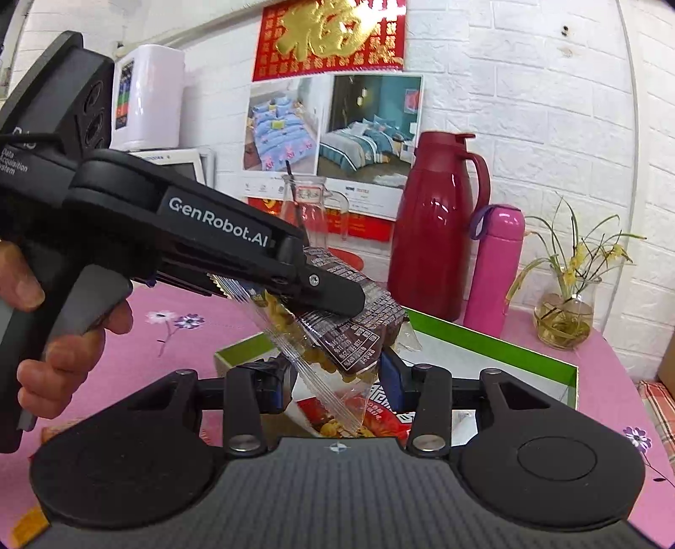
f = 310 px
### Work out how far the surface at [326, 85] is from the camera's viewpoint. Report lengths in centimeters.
55.2 centimeters

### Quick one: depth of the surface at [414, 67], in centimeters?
48.7 centimeters

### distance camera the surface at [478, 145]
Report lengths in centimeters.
48.8 centimeters

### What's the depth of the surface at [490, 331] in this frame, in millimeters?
411 millimeters

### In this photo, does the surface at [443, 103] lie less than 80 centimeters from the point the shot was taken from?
yes

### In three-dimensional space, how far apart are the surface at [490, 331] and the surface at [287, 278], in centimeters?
39.3 centimeters

